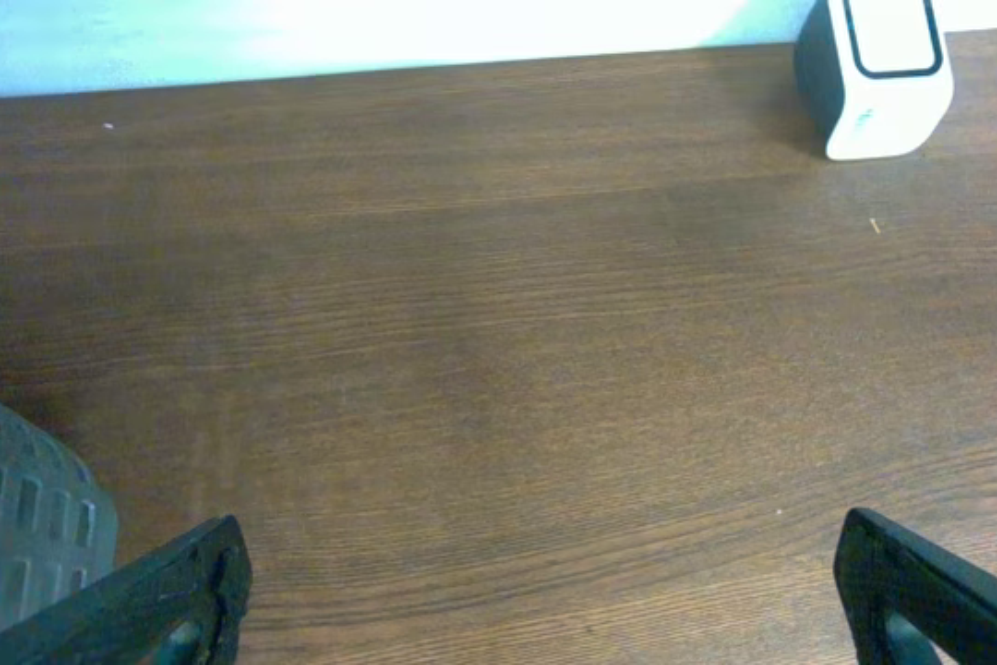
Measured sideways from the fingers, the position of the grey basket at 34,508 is 224 millimeters to the left.
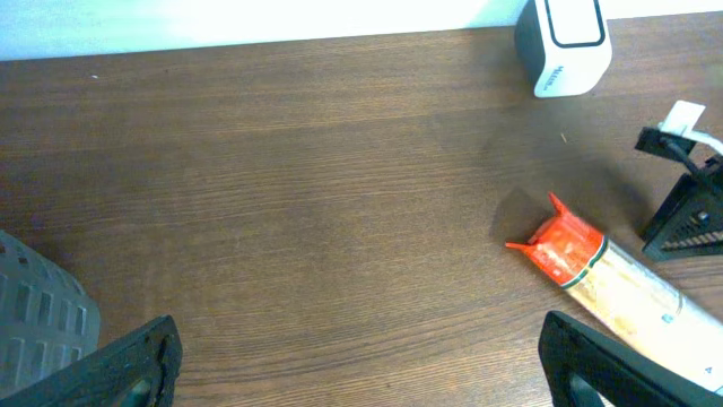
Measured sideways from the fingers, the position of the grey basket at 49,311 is 223 millimeters to the left.
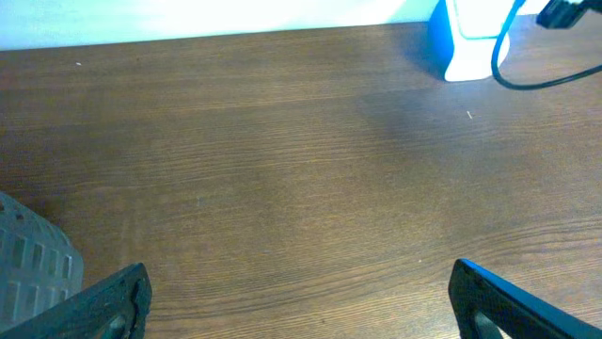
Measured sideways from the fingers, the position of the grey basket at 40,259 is 223 millimeters to the left.
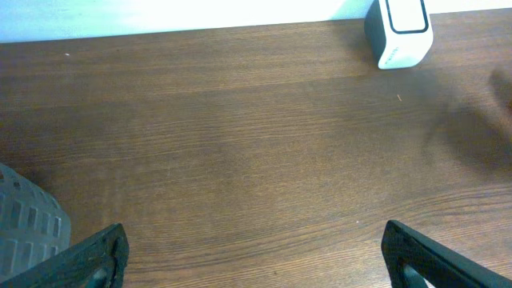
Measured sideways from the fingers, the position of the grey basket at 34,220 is 223 millimeters to the left.
